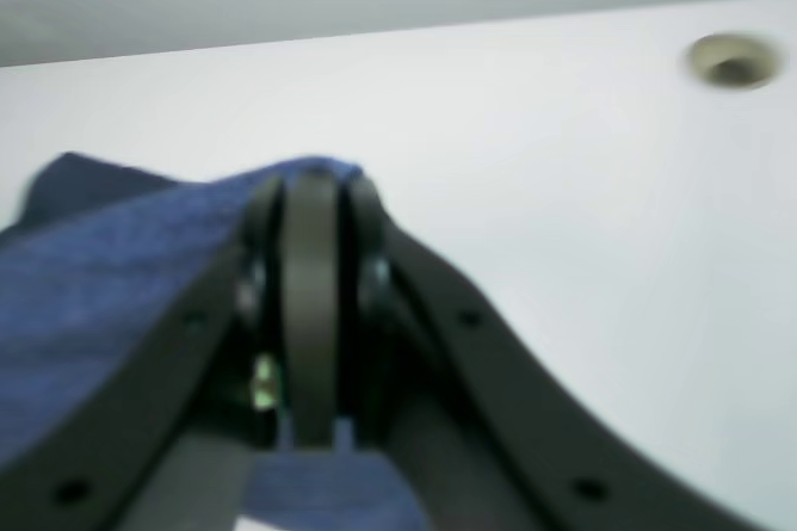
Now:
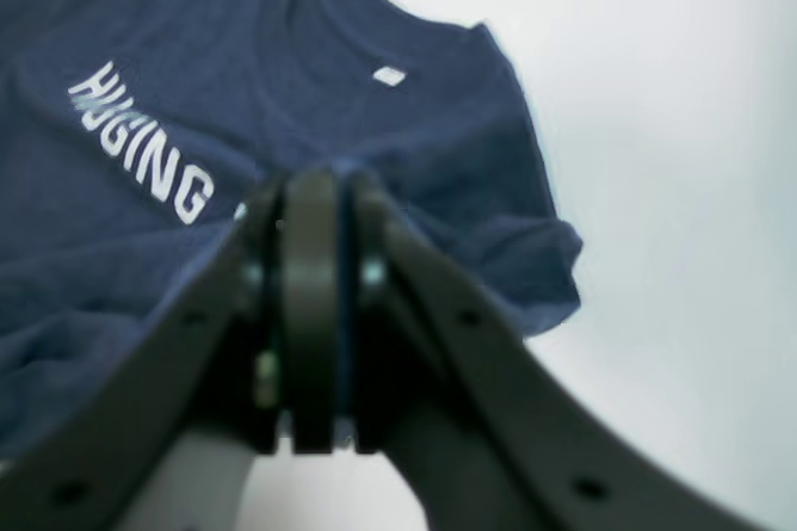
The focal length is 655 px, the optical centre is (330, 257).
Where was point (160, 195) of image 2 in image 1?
hidden
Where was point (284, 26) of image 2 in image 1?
hidden
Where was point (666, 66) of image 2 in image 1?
out of view
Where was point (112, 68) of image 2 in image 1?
hidden
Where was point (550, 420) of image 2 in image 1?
on the gripper
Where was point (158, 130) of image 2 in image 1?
hidden
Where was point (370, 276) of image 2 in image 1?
on the gripper
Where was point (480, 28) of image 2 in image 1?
hidden
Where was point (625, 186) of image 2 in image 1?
out of view
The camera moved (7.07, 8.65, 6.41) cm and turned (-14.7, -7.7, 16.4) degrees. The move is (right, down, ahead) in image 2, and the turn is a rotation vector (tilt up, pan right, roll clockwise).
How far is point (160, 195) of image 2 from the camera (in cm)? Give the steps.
Same point in image 1: hidden, so can't triangulate
Estimated depth ~ 37.2 cm
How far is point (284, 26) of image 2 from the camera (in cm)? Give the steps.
Same point in image 1: hidden, so can't triangulate
Estimated depth ~ 36.2 cm
